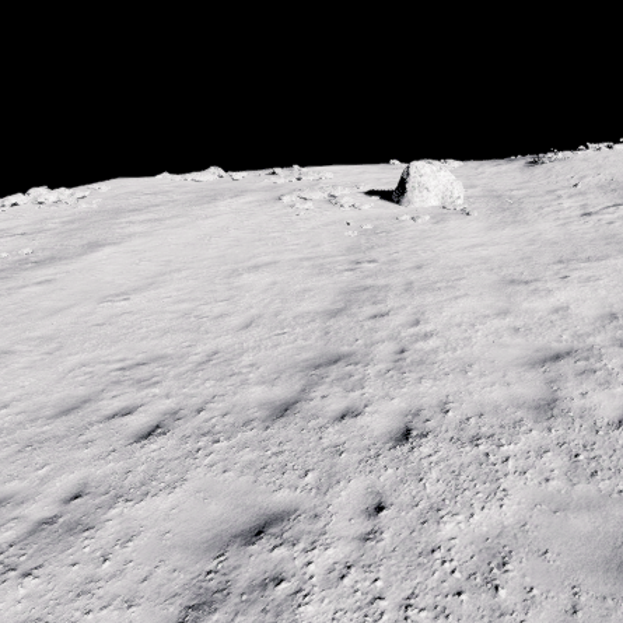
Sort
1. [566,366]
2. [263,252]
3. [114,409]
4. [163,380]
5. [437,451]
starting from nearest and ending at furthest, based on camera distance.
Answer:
[437,451]
[566,366]
[114,409]
[163,380]
[263,252]

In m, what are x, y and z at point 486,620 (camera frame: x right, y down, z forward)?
(1.50, 2.62, 3.80)

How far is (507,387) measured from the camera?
280 inches

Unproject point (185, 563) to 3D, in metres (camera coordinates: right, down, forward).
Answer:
(-1.31, 2.67, 5.05)

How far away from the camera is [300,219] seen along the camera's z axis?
2079cm

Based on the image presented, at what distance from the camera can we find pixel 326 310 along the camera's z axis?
11.6 m

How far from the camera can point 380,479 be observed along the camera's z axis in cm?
565

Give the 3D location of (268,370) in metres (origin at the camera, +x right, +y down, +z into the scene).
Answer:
(-0.82, 1.14, 9.04)

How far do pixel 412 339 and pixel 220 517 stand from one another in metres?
5.32

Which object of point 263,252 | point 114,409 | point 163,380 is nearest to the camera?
point 114,409

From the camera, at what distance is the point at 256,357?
31.7ft

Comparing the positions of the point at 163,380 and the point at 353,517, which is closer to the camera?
the point at 353,517

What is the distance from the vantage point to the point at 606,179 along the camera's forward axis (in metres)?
24.6

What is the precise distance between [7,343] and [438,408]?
36.0ft

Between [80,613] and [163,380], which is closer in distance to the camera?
[80,613]

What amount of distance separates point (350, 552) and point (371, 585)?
44 centimetres

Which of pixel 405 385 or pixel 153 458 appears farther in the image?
pixel 405 385

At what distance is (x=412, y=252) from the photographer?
1523cm

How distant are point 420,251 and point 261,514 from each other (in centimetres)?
1166

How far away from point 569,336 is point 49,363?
11243 mm

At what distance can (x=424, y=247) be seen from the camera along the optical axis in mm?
15707

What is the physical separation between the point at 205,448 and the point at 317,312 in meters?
5.31

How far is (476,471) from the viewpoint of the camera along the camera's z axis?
5.47 meters
